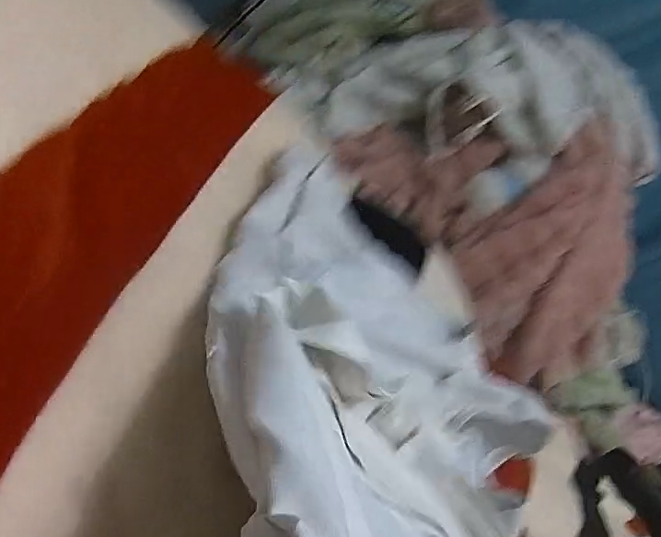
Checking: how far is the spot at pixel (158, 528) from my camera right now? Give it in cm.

23.0

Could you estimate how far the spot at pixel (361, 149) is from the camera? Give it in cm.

119.8

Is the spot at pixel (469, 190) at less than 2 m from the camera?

yes

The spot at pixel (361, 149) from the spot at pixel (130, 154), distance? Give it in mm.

844

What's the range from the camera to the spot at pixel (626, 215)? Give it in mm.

1279

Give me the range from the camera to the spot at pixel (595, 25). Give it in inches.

58.7

